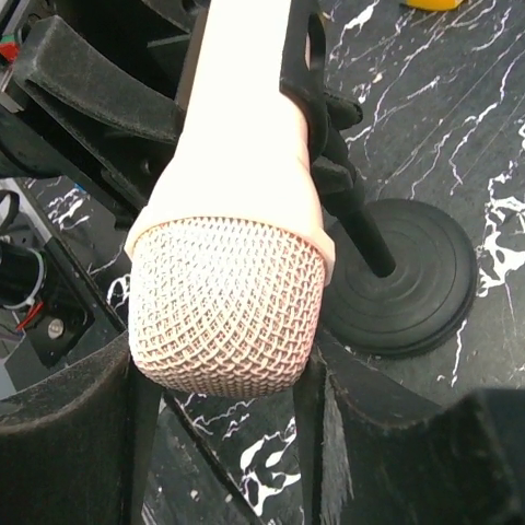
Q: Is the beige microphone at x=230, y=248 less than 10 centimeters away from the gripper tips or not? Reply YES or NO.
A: YES
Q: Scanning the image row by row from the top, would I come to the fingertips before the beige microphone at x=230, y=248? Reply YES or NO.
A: NO
